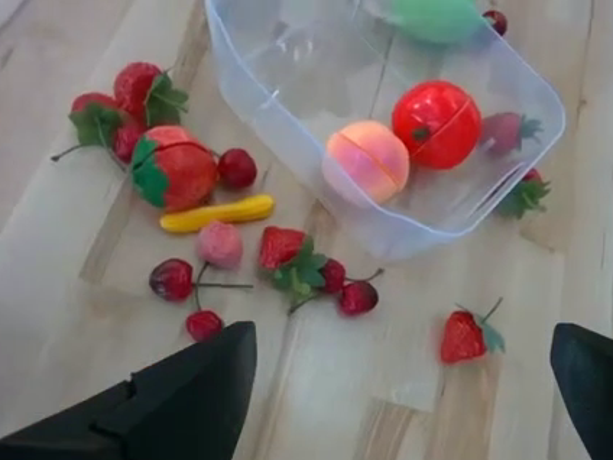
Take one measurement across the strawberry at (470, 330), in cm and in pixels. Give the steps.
True span ≈ 3.0 cm
Opposite edges: (465, 310), (478, 358)
Span in the image = √((478 - 465)² + (358 - 310)²) = 50 px
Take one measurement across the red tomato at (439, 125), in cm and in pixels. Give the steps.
True span ≈ 5.7 cm
Opposite edges: (416, 87), (461, 161)
Span in the image = √((461 - 416)² + (161 - 87)²) = 87 px
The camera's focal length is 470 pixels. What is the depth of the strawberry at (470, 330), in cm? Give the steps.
Distance = focal length × true span / span in the image = 470 × 3.0 / 50 = 28.2 cm
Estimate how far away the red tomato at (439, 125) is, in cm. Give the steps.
Distance = focal length × true span / span in the image = 470 × 5.7 / 87 = 30.8 cm
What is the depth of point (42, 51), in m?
0.28
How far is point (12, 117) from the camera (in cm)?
26.7
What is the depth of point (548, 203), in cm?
37.1
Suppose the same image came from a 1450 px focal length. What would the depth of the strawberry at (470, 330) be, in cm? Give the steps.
Distance = focal length × true span / span in the image = 1450 × 3.0 / 50 = 87.0 cm
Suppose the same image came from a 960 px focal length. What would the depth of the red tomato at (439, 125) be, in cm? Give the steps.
Distance = focal length × true span / span in the image = 960 × 5.7 / 87 = 62.9 cm
